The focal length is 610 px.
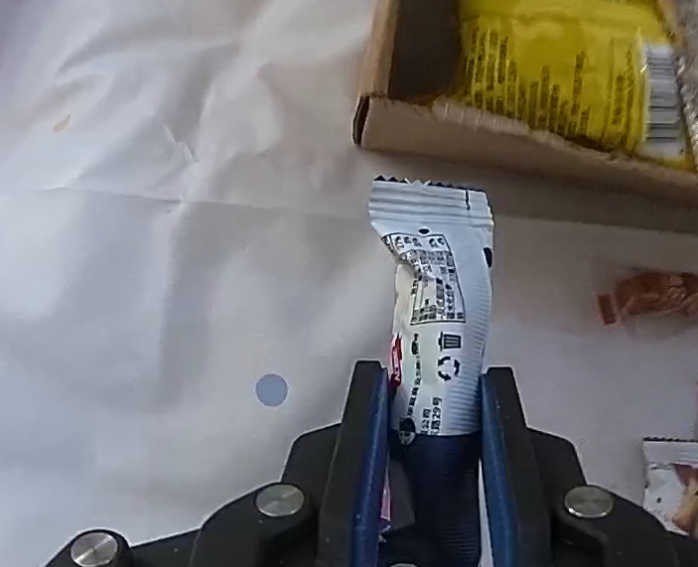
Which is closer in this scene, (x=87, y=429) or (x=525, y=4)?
(x=525, y=4)

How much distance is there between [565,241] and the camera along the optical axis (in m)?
0.22

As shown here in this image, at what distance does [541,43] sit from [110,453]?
18.2 cm

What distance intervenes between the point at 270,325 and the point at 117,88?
0.371 ft

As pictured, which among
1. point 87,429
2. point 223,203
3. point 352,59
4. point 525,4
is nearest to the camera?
point 525,4

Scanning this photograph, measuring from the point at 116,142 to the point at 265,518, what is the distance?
6.84 inches

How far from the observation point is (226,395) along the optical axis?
7.64 inches

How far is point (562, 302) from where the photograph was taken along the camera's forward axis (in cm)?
21.1

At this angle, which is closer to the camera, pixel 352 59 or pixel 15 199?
pixel 15 199

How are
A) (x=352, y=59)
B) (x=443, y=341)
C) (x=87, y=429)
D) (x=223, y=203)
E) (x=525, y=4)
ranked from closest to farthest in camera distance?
(x=443, y=341) < (x=525, y=4) < (x=87, y=429) < (x=223, y=203) < (x=352, y=59)

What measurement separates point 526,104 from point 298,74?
0.338 feet

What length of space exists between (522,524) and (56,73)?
242 millimetres

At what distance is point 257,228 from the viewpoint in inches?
8.20

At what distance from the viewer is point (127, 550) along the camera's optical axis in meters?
0.08

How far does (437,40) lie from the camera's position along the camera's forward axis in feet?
0.74

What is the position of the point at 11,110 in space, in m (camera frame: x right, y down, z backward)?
(-0.146, -0.069, -0.225)

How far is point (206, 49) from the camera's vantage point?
0.23m

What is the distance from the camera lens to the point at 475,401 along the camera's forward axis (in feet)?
0.37

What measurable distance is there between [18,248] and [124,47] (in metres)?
0.09

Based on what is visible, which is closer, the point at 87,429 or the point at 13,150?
the point at 87,429

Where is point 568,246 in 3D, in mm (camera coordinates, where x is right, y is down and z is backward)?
(81, -13, -217)

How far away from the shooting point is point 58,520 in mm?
177

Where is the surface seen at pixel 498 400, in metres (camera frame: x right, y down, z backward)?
(0.026, 0.021, -0.105)
